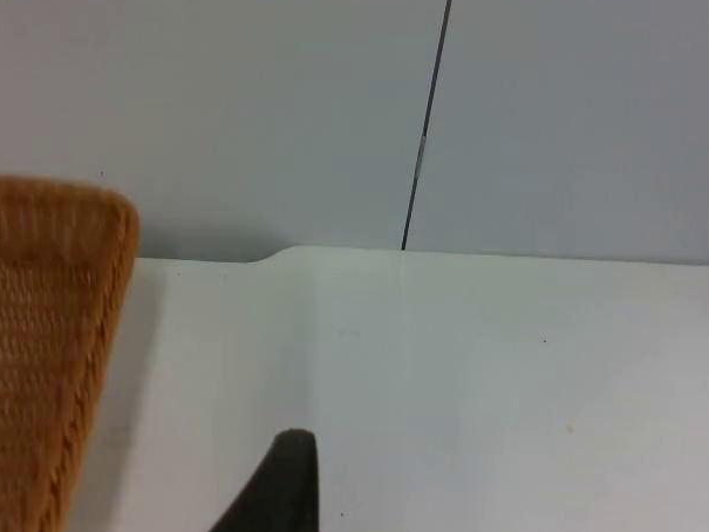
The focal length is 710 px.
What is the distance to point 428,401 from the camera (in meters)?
0.614

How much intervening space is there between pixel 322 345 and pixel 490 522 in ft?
0.689

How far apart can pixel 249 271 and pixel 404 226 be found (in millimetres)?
162

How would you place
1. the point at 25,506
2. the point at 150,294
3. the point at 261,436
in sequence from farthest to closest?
the point at 150,294, the point at 261,436, the point at 25,506

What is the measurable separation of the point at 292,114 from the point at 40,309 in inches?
11.15

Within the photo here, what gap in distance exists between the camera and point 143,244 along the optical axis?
2.429ft

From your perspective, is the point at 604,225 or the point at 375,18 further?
the point at 604,225

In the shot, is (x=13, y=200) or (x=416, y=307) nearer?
(x=13, y=200)

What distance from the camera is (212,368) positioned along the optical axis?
2.035 ft

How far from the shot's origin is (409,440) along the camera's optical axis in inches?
23.03

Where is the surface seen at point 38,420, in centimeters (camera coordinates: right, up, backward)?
(-24.9, -12.2, -56.2)

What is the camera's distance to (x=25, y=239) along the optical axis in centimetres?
62.5

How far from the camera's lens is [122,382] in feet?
1.980

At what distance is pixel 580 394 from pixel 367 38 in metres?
0.353

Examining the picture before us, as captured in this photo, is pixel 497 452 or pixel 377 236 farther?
pixel 377 236

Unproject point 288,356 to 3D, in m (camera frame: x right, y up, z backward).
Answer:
(-0.059, -0.081, -0.636)

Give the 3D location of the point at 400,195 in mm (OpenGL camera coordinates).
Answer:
(44, 68, -687)

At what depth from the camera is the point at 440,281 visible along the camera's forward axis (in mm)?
718

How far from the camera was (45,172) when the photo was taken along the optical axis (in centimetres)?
67.0

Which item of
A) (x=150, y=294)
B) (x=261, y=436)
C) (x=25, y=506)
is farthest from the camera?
(x=150, y=294)

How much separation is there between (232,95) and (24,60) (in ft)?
0.547

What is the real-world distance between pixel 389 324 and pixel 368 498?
0.179 metres

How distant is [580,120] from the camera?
24.46 inches
